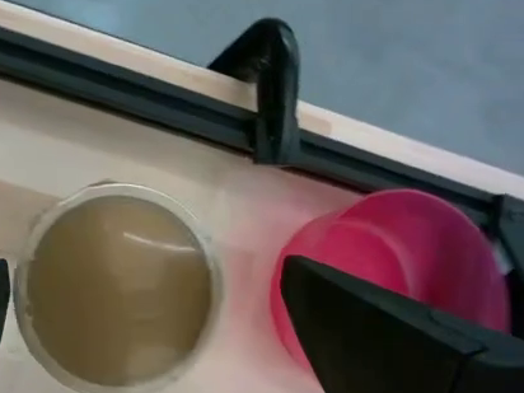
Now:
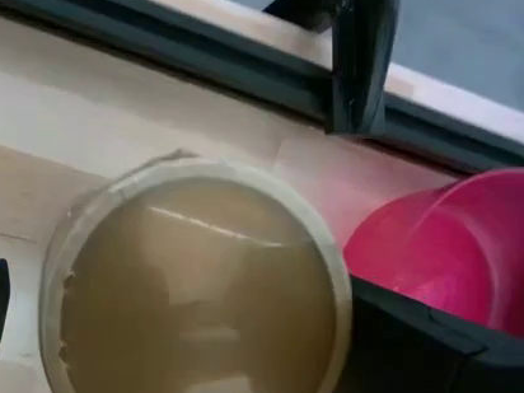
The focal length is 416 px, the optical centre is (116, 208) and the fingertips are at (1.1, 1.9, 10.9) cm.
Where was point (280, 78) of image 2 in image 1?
[217, 120]
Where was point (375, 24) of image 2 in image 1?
[282, 75]
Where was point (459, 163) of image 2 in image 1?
[364, 185]
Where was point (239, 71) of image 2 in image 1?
[184, 116]
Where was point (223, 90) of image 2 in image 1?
[176, 132]
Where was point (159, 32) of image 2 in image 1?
[116, 86]
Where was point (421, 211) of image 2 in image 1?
[328, 223]
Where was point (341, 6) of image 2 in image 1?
[261, 63]
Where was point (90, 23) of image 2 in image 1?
[62, 81]
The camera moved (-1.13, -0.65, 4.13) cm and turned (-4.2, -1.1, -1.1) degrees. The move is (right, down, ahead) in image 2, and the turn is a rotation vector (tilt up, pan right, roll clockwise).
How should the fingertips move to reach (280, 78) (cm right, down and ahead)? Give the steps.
Match in image 1: (217, 120)
Lens distortion: small
With the camera's turn undone = (217, 120) rotated by (4.2, 1.1, 1.1) degrees = (229, 89)
Disparity in x = 229 − 280 = -51 px
Pixels from centre = 229 − 116 = 113 px
Depth = (focal length × move right − pixels from centre × move ahead) ÷ disparity = (416 × (-1.13) − 113 × 4.13) ÷ (-51) = (-470.08 − 466.69) ÷ (-51) = -936.77 ÷ (-51) = 18.4 cm
Right of the camera = (x − centre x) × depth ÷ focal length = (280 − 116) × 18.4 ÷ 416 = 7.3 cm
Down from the camera = (y − centre y) × depth ÷ focal length = (78 − 208) × 18.4 ÷ 416 = -5.8 cm
From the fingertips = (right, down, depth) − fingertips = (7.3, -5.8, 18.4) − (1.1, 1.9, 10.9) = (6.2, -7.7, 7.5) cm
Would closing now pinch that exact spot? no
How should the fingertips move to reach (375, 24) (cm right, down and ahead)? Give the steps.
Match in image 1: (282, 75)
Lens distortion: small
With the camera's turn undone = (282, 75) rotated by (4.2, 1.1, 1.1) degrees = (299, 43)
Disparity in x = 299 − 375 = -76 px
Pixels from centre = 299 − 116 = 183 px
Depth = (focal length × move right − pixels from centre × move ahead) ÷ disparity = (416 × (-1.13) − 183 × 4.13) ÷ (-76) = (-470.08 − 755.79) ÷ (-76) = -1225.87 ÷ (-76) = 16.1 cm
Right of the camera ≈ 10.2 cm
Down from the camera ≈ -7.3 cm
From the fingertips = (right, down, depth) − fingertips = (10.2, -7.3, 16.1) − (1.1, 1.9, 10.9) = (9.1, -9.2, 5.2) cm
Would closing now pinch that exact spot? no
